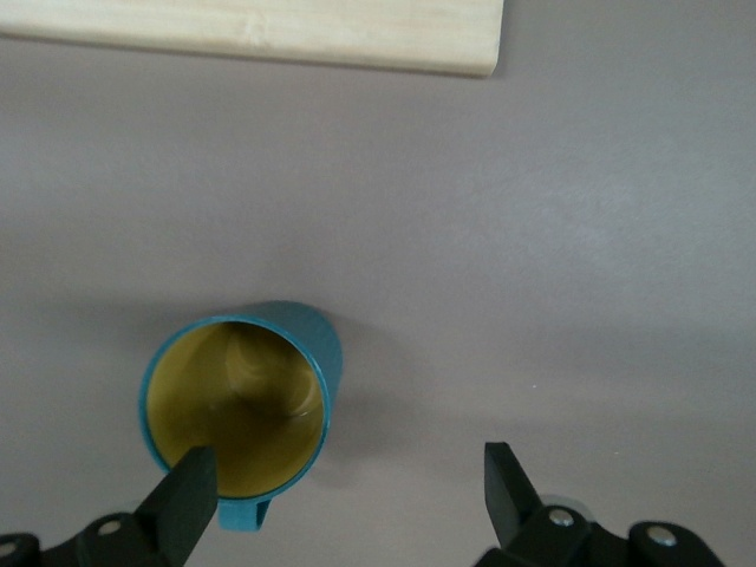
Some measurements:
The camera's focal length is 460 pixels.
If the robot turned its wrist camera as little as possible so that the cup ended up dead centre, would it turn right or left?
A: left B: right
A
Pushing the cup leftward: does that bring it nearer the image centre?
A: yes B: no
B
